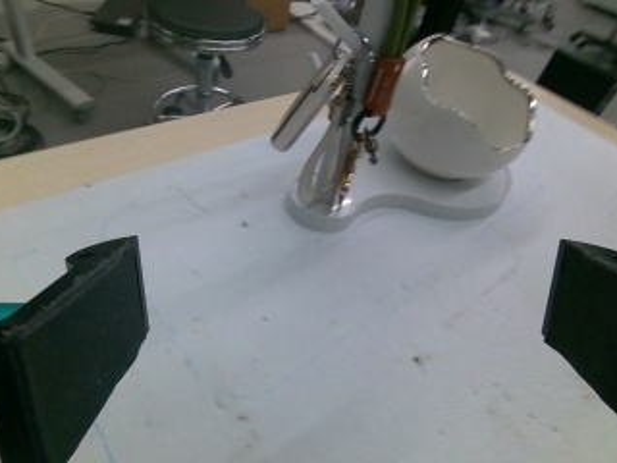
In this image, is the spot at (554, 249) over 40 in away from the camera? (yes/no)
No.
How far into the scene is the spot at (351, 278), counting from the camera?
~11.9 in.
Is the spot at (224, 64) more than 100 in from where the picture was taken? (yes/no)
No.
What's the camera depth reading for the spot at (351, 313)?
~11.0 in.
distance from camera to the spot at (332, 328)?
~10.6 in.
